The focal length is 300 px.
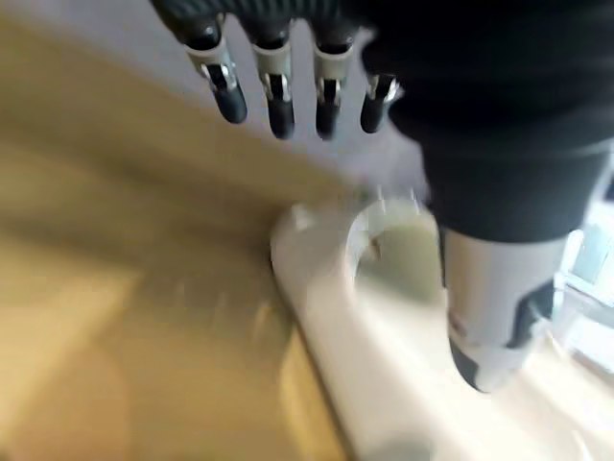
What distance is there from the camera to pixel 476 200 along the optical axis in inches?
2.46

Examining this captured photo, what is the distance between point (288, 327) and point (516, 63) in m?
0.149

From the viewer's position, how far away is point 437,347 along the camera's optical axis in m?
0.184

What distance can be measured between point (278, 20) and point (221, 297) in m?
0.124

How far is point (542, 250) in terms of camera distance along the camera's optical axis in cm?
6.4

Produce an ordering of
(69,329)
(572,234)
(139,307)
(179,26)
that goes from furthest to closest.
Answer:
(139,307) > (69,329) > (179,26) > (572,234)

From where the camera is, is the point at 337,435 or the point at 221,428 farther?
the point at 337,435

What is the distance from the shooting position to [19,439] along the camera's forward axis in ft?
0.251

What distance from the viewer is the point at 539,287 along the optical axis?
70mm

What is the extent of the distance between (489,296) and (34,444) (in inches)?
4.90

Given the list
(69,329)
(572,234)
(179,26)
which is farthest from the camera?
(69,329)

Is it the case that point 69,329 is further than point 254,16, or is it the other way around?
point 69,329

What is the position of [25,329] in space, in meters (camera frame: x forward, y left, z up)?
(0.097, 0.093, -0.027)

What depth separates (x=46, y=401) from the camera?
8.6 cm

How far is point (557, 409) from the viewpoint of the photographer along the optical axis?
0.639 feet

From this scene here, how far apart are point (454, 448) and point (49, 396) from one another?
0.145 metres

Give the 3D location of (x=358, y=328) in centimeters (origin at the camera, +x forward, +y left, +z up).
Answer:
(14.9, -2.3, -4.1)

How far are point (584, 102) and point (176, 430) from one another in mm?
132

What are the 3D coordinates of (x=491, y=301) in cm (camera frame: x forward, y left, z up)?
(7.6, -4.6, -1.4)

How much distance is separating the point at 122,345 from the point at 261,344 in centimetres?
5.9

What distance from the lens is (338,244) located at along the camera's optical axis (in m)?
0.172

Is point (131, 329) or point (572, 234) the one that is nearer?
point (572, 234)

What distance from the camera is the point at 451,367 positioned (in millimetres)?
173
